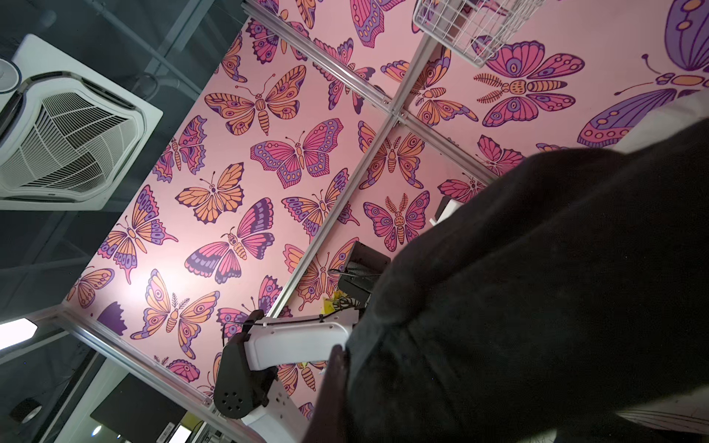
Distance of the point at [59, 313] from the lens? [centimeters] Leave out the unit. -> 72.4
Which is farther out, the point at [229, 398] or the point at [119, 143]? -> point at [119, 143]
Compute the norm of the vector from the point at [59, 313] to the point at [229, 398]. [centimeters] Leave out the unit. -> 73.3
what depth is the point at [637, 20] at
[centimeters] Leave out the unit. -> 30.3
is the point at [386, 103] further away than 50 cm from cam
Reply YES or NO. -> YES
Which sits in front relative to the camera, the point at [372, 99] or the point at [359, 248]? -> point at [359, 248]
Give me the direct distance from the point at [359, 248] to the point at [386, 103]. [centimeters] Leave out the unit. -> 56.2
